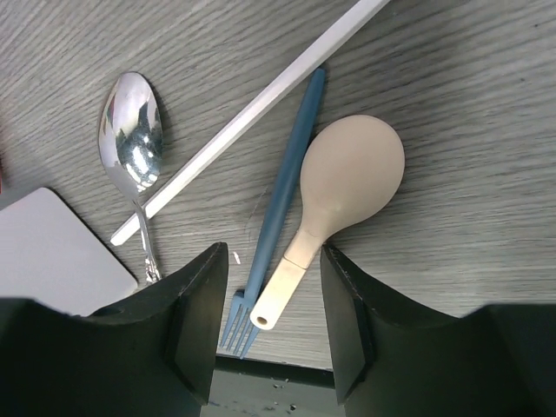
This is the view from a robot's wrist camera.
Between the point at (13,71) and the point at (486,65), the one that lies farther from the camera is the point at (13,71).
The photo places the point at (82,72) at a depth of 144 millimeters.
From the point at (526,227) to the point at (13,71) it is 225 millimeters.
